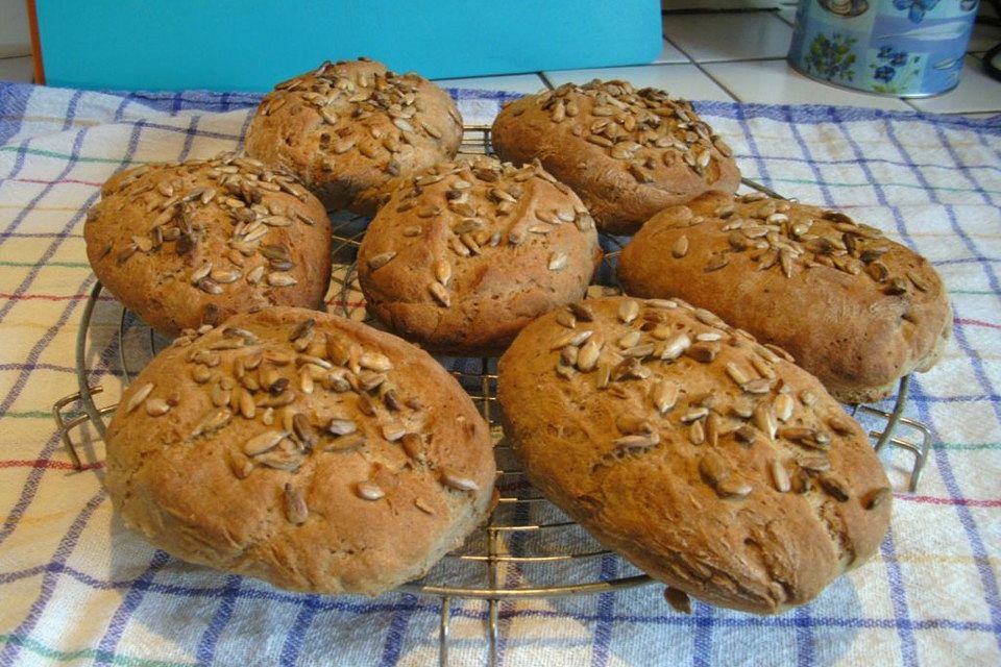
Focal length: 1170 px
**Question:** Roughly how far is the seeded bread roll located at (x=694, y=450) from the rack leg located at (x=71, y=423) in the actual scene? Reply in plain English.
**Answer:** Straight line: 194 mm.

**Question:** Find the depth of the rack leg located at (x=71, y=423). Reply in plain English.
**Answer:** Approximately 367 mm.

